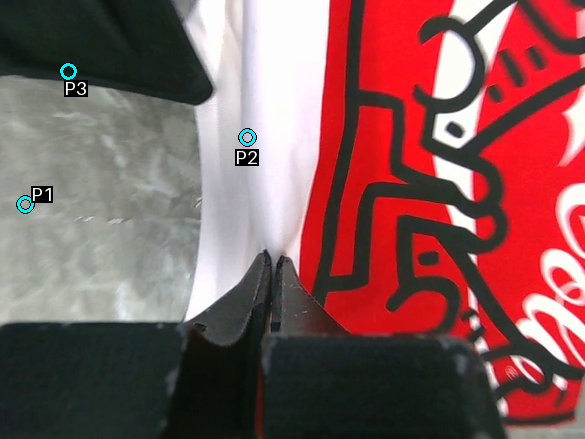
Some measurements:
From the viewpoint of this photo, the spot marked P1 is eighteen centimetres away.
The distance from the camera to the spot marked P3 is thirteen centimetres.
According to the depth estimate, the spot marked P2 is seventeen centimetres from the camera.
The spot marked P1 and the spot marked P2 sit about twelve centimetres from each other.
